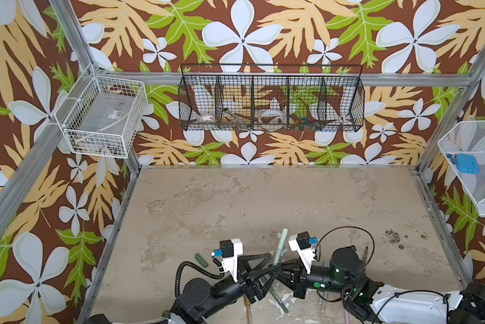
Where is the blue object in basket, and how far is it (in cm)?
(466, 164), 86.7 cm
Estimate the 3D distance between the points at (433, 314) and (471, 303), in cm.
6.2
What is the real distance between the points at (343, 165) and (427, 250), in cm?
46.1
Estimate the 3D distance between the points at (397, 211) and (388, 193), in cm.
9.4
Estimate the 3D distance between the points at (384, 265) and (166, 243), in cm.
72.1
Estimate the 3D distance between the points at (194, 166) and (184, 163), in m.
0.044
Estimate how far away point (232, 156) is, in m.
1.218
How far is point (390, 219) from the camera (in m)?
1.071
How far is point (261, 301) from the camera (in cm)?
88.5
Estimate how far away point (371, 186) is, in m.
1.167
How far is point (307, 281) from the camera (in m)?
0.705
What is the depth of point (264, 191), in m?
1.151
